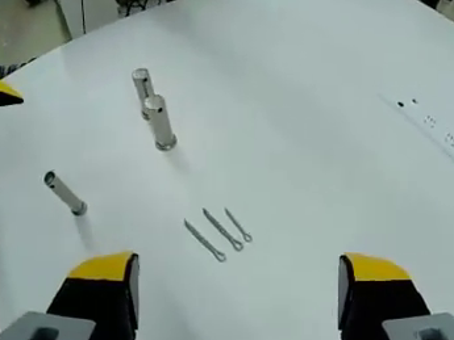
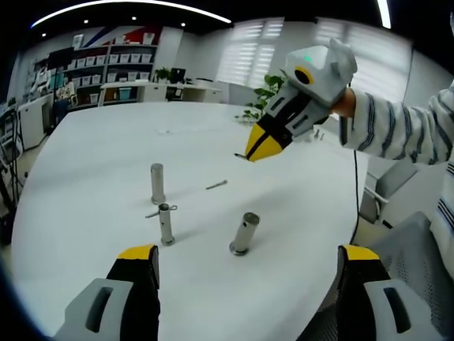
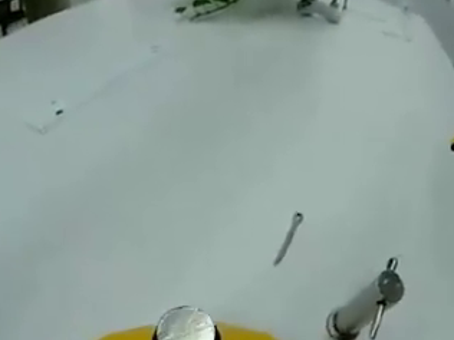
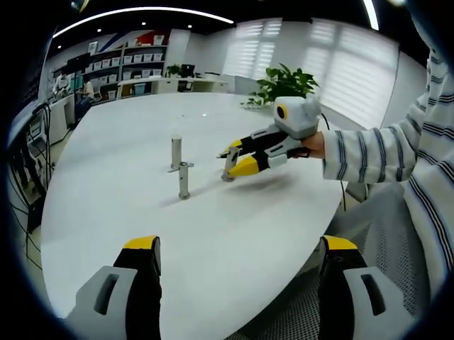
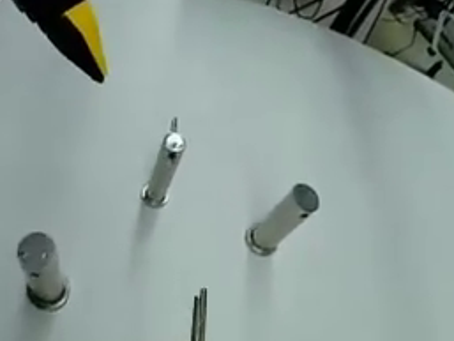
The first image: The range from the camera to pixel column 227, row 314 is 0.21 m.
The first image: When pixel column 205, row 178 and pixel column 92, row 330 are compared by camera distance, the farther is pixel column 205, row 178.
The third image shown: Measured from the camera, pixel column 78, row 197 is 0.25 m away.
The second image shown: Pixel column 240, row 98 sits 1.44 m from the camera.
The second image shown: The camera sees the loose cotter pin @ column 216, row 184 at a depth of 0.34 m.
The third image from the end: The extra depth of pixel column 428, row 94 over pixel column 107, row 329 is 0.32 m.
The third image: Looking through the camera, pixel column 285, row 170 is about 0.29 m away.
